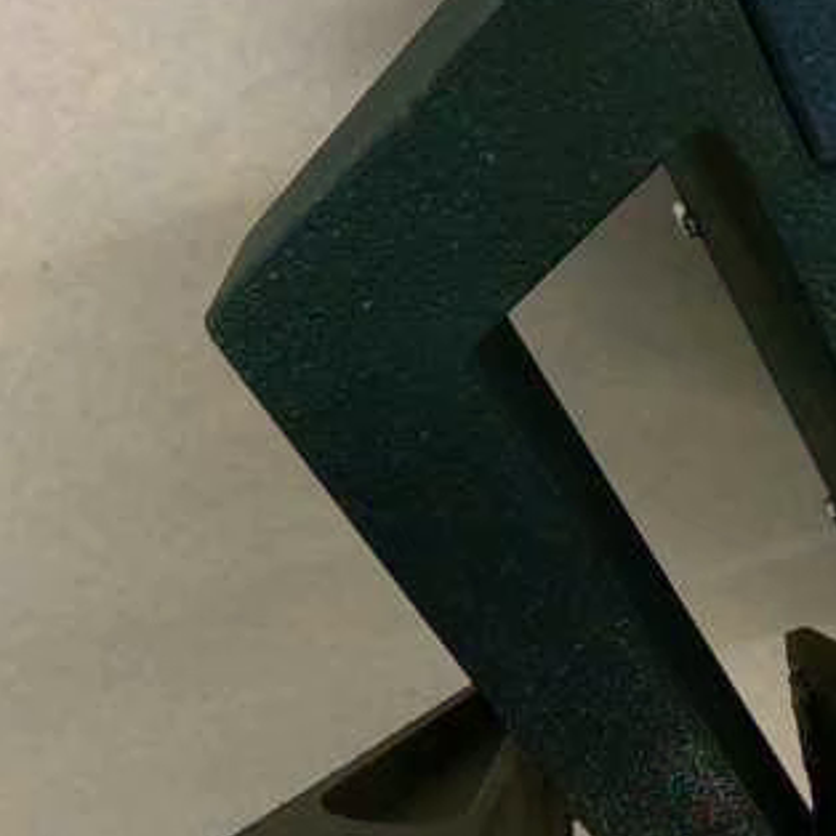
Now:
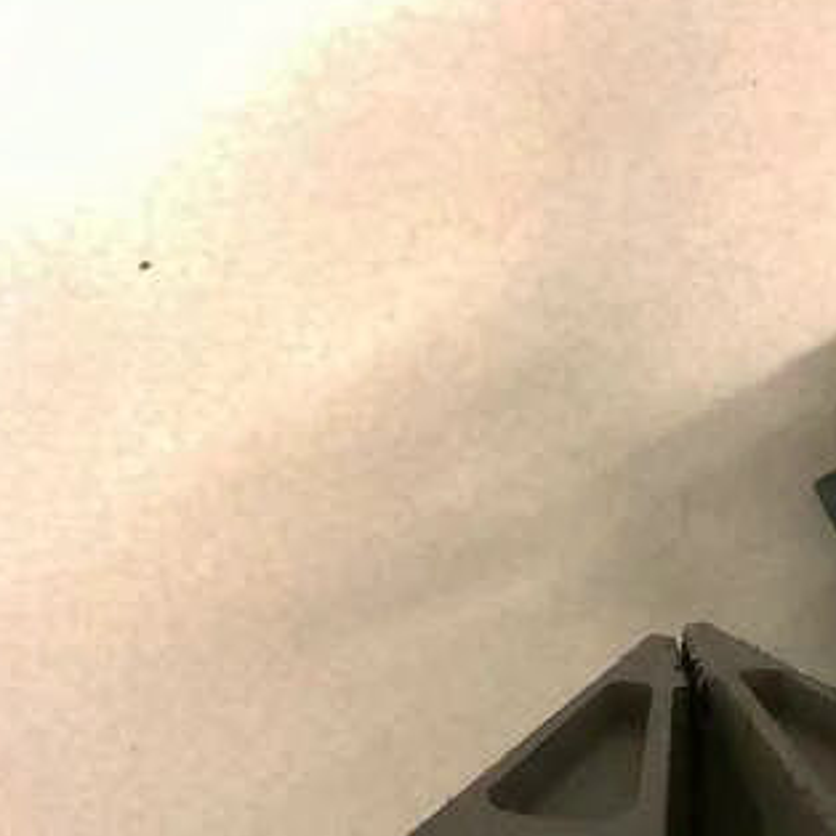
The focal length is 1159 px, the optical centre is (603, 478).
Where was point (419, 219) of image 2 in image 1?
out of view
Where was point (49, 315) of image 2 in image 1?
out of view
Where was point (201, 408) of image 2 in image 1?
out of view
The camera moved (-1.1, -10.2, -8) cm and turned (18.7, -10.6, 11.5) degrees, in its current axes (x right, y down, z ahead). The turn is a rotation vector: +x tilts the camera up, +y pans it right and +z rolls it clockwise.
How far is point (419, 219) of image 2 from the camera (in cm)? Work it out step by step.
In image 1: out of view, so can't triangulate
Depth by eye ≈ 22.4 cm
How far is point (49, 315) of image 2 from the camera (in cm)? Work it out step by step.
In image 1: out of view, so can't triangulate
Depth by eye ≈ 22.6 cm
